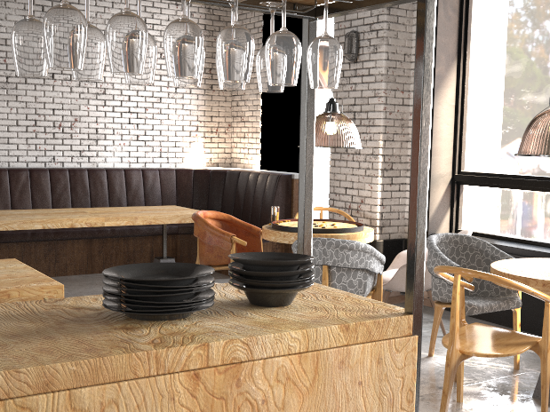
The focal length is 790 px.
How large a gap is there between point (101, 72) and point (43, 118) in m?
7.56

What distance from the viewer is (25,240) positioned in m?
8.36

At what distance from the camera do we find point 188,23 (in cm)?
197

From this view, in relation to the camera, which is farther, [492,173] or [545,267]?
[492,173]

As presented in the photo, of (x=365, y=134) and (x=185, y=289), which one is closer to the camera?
(x=185, y=289)

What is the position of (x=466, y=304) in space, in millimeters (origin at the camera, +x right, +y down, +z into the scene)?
(1228, 628, 4968)

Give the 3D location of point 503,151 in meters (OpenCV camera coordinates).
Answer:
(2.05, -0.49, 6.99)

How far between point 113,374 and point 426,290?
475cm

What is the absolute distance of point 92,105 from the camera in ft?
31.7

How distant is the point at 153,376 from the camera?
6.00 ft

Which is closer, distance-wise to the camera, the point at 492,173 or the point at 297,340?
the point at 297,340

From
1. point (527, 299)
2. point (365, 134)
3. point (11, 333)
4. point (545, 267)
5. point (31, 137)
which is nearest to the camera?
point (11, 333)

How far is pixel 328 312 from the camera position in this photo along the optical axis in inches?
88.5

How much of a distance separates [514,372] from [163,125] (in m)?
6.17

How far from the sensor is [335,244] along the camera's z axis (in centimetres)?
504

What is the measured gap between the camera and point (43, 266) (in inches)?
335

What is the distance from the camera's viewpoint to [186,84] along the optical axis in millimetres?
2290

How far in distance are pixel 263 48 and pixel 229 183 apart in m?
7.23

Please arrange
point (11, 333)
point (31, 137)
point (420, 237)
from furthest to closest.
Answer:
1. point (31, 137)
2. point (420, 237)
3. point (11, 333)

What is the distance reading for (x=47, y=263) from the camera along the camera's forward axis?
28.0ft

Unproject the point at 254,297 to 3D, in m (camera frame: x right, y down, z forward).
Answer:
(-0.06, 0.27, 2.31)

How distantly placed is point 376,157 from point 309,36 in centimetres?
492

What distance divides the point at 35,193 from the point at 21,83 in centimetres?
132
